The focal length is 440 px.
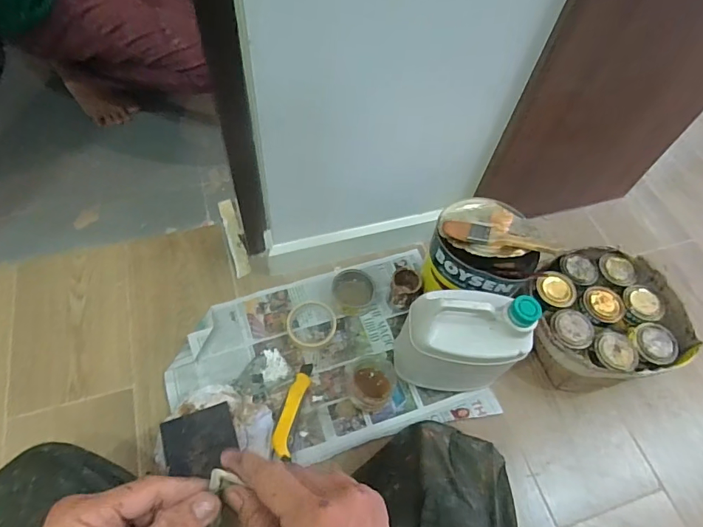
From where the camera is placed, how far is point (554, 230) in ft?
3.332

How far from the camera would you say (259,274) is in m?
0.874

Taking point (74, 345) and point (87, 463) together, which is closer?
point (87, 463)

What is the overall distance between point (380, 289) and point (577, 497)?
47.1 centimetres

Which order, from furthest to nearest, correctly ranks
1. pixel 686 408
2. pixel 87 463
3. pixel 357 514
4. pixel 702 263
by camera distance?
1. pixel 702 263
2. pixel 686 408
3. pixel 87 463
4. pixel 357 514

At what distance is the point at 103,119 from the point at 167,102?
0.523 ft

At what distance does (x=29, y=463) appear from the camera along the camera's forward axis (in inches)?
19.22

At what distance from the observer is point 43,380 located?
732mm

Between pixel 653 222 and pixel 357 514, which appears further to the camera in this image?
pixel 653 222

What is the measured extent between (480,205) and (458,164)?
83mm

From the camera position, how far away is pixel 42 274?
2.735ft

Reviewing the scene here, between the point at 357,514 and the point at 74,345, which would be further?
the point at 74,345

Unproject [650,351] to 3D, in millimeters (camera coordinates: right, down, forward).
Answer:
(504, 149, 766)

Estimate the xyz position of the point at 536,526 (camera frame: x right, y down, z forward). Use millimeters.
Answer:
(287, 409, 700)

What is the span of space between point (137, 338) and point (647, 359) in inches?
34.83

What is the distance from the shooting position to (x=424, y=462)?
1.846ft

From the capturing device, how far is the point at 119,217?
946 mm

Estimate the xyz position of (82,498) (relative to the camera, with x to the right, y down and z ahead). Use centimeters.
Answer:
(-15.0, 13.1, 24.3)

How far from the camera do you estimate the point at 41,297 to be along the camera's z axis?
805mm

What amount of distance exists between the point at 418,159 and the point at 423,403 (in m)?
0.428

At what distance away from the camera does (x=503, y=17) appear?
2.033 ft

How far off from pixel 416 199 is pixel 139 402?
598 millimetres

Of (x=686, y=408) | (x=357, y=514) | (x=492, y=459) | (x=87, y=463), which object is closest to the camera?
(x=357, y=514)
